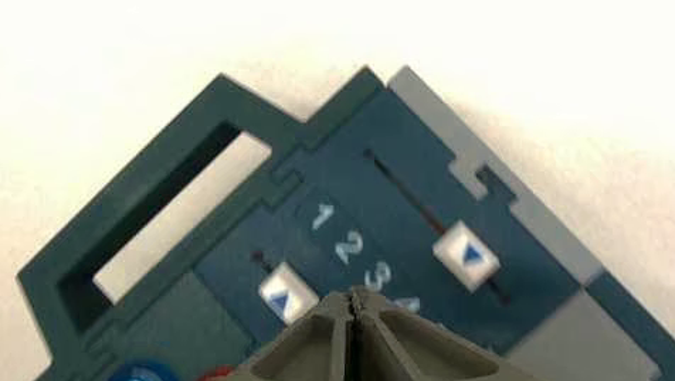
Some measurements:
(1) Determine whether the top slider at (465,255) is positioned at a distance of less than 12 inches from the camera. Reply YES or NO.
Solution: YES.
